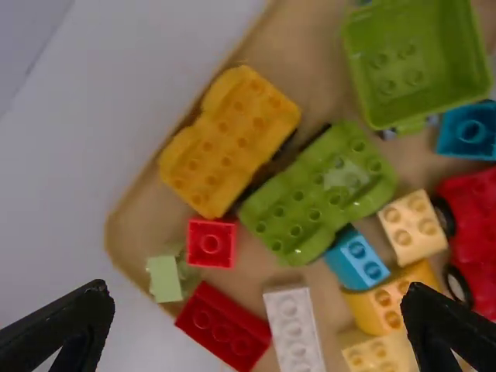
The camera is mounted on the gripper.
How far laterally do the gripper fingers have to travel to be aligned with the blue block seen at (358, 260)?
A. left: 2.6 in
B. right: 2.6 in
B. right: 2.6 in
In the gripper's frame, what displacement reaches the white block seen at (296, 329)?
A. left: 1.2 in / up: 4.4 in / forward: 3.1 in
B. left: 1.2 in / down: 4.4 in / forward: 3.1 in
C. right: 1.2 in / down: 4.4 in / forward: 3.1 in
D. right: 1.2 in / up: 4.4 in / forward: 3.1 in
C. right: 1.2 in / down: 4.4 in / forward: 3.1 in
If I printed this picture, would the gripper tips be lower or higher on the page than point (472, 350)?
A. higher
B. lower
A. higher
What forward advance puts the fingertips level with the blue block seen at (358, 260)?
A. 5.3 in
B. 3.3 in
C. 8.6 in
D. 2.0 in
B. 3.3 in
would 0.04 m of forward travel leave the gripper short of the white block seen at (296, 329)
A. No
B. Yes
B. Yes
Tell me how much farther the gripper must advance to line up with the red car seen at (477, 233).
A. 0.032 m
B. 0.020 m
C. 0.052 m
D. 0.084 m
D. 0.084 m
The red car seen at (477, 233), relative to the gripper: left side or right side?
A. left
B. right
B. right
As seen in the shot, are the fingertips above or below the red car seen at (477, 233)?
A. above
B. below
B. below
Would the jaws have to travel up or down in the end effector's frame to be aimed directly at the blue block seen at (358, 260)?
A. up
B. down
B. down
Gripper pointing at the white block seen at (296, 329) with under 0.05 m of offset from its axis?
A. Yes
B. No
B. No
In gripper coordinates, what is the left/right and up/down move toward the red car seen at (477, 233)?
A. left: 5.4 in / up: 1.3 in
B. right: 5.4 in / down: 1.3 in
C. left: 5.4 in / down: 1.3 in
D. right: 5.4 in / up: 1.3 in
B. right: 5.4 in / down: 1.3 in
